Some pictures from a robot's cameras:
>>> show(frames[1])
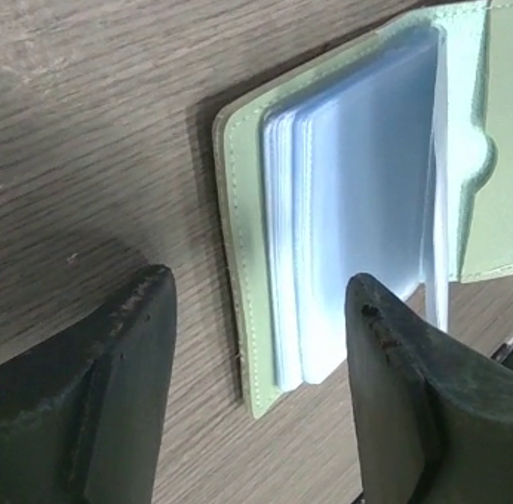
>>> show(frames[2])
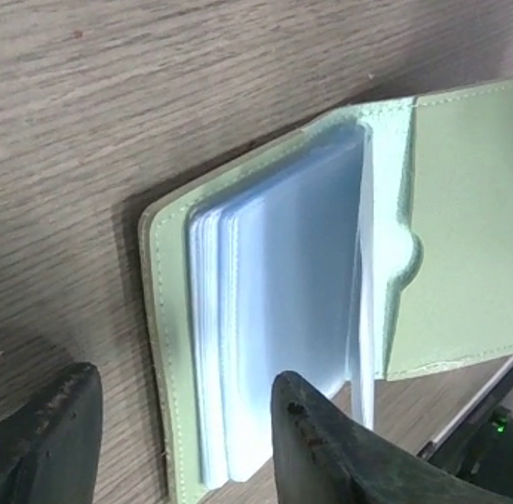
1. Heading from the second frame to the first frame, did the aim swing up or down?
down
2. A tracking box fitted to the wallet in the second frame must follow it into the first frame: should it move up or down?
up
